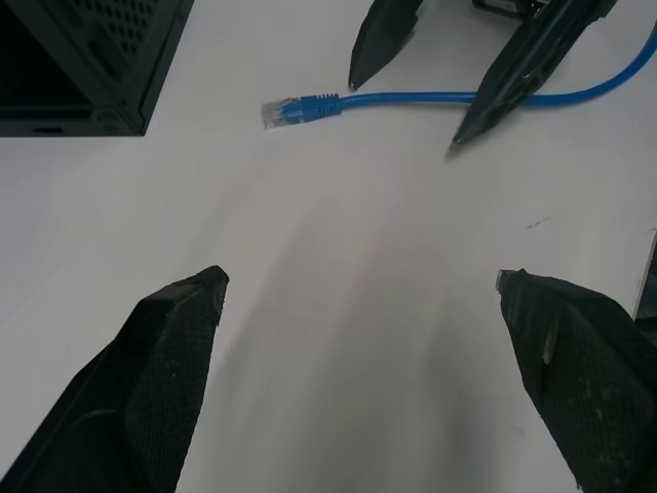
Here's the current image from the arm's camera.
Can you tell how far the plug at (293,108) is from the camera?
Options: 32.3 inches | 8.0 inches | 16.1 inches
8.0 inches

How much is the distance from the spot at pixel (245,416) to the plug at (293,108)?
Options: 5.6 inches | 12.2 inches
5.6 inches

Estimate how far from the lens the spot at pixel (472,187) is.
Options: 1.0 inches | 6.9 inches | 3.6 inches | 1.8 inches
6.9 inches

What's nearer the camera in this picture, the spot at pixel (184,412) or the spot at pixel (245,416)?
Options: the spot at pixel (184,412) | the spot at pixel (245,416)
the spot at pixel (184,412)

